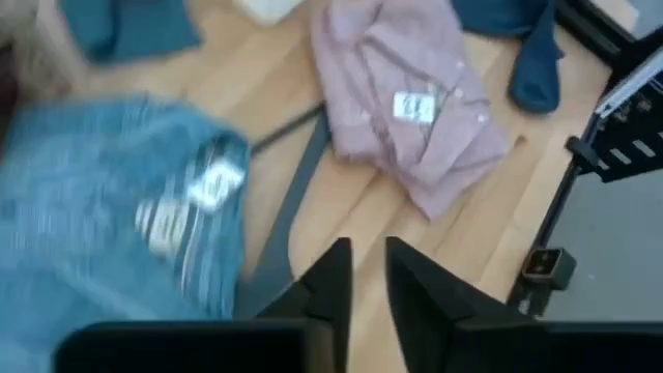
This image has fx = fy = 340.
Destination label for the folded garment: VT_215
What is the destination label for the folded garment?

The destination label for the folded garment is VT_215.

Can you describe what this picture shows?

A black gripper is held above a light wooden table with a blue denim garment, a folded pink garment and some dark blue cloth items on it.

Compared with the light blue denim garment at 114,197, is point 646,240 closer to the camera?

no

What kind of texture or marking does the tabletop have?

Light wood grain

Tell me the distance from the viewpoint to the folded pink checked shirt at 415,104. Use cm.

41.1 centimeters

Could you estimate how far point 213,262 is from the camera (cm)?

31.4 centimeters

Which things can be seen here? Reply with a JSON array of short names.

["blue denim garment", "folded pink garment", "dark blue cloth items", "white tags", "wooden table", "black gripper", "black frame at the table edge"]

